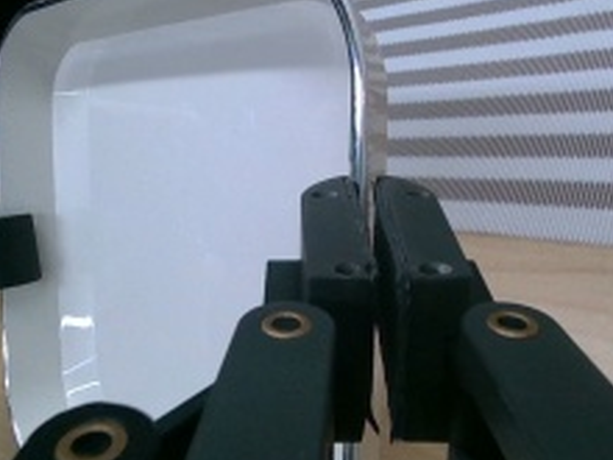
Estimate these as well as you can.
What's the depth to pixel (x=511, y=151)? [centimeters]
25.5

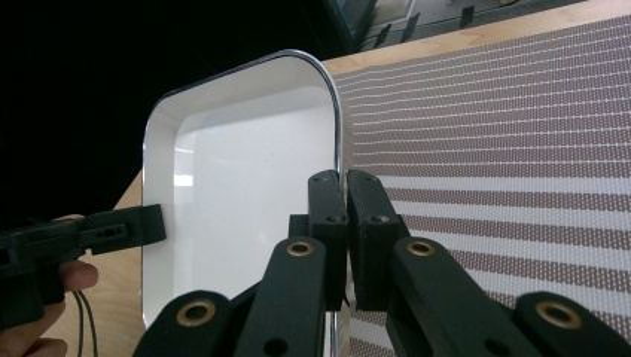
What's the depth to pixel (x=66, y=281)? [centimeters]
19.0

